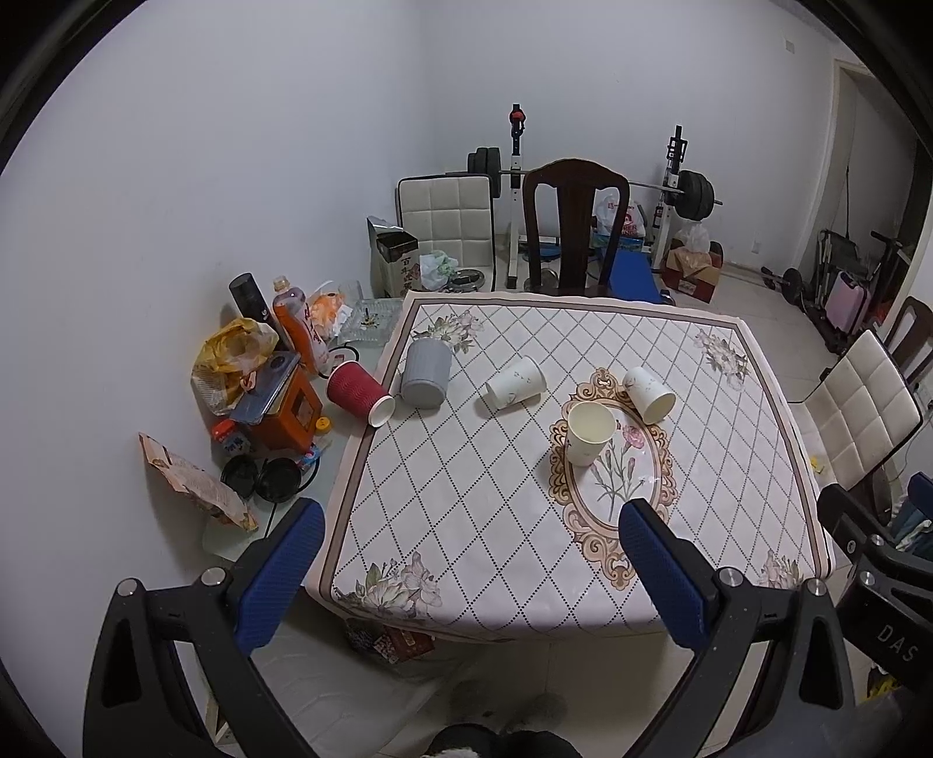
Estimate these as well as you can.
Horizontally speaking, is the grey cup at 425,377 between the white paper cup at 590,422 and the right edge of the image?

No

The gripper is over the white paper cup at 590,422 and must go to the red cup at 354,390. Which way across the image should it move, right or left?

Left

